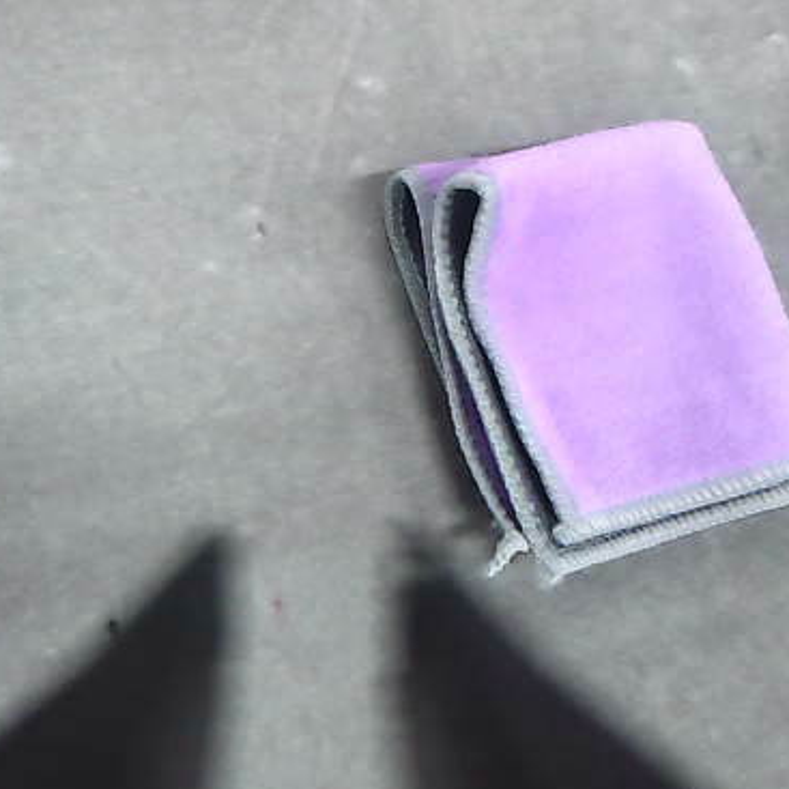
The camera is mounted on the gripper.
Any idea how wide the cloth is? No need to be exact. The real width of the cloth is roughly 11 centimetres.
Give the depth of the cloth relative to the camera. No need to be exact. The range from the camera to the cloth is 29 centimetres.
